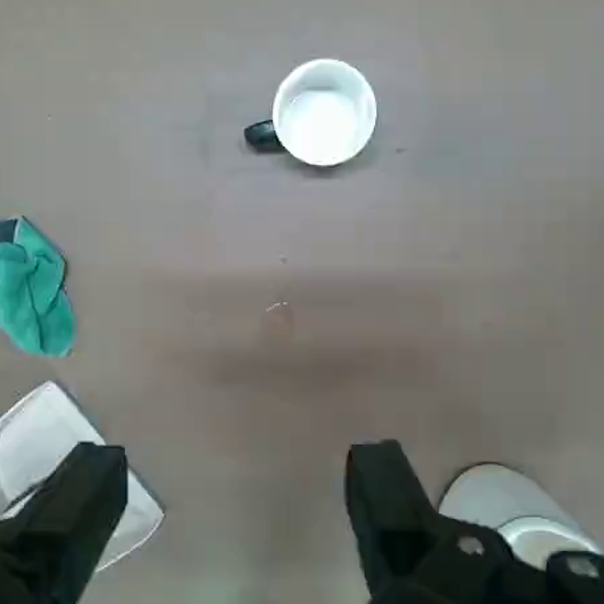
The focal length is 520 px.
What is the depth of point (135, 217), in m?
0.58
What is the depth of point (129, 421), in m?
0.63
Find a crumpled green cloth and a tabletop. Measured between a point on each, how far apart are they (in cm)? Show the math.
Crumpled green cloth: pixel (28, 293), depth ≈ 56.5 cm
Tabletop: pixel (480, 285), depth ≈ 58.4 cm
Offset in the image plane ≈ 50.6 cm
Depth offset = 58.4 − 56.5 = 1.9 cm
Total distance = √(offset in the image plane² + depth offset²) = √(50.6² + 1.9²) = 50.6 cm
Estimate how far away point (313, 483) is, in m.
0.64
